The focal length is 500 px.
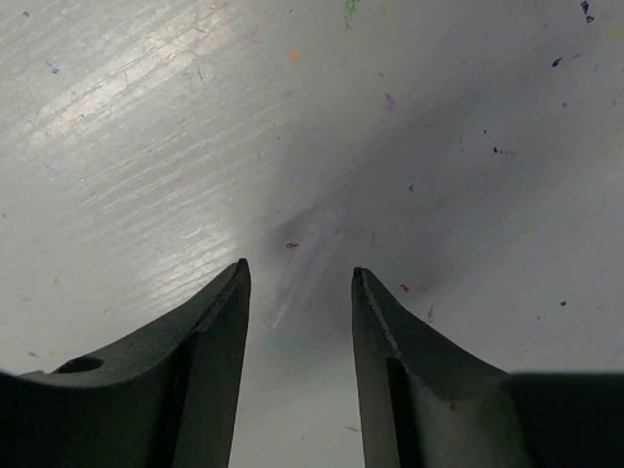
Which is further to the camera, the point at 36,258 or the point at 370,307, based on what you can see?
the point at 36,258

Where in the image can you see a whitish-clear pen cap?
(301,267)

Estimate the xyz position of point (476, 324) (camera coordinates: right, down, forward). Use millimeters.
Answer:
(60, 33, 180)

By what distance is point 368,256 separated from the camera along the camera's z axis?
0.171m

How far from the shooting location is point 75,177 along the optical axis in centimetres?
16.4

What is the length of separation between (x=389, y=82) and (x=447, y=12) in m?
0.026

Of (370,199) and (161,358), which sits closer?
(161,358)

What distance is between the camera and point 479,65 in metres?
0.147

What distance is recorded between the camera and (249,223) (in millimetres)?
168

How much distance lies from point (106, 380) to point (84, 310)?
0.433 feet

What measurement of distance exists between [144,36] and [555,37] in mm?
123

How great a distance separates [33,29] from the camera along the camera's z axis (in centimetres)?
14.7

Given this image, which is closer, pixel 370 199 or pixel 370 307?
pixel 370 307

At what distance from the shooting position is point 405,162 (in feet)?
0.521

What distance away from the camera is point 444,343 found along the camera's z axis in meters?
0.089

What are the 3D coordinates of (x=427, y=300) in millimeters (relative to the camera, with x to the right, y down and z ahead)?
(41, 24, 177)

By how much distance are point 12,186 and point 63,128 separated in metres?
0.029

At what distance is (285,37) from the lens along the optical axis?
14.6 cm
